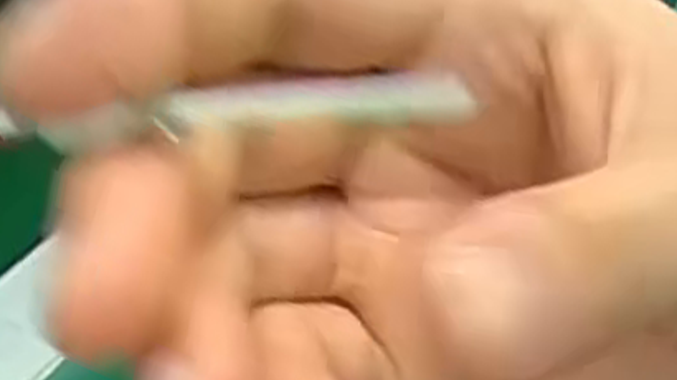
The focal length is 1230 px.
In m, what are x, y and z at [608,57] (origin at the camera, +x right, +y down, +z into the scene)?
(0.036, -0.018, 0.163)

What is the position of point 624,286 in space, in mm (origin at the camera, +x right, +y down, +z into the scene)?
(31, 10, 131)

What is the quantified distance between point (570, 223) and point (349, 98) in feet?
0.092

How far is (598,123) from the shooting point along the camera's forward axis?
16.3 cm

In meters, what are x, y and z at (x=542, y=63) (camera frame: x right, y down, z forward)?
(0.027, -0.017, 0.164)

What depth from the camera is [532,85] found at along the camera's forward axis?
165mm

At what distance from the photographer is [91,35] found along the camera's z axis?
0.129 meters

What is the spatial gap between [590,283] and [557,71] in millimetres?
44

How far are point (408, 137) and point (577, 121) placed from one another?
0.075 ft

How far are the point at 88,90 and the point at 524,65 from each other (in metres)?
0.063

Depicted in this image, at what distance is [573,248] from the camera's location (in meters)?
0.131

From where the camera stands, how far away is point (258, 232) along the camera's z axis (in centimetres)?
16.0

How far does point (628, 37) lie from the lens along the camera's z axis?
0.543 ft

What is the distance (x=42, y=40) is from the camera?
0.126 metres

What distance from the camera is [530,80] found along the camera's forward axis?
0.542ft

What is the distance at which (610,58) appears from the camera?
162mm

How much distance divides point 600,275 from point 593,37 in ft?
0.148
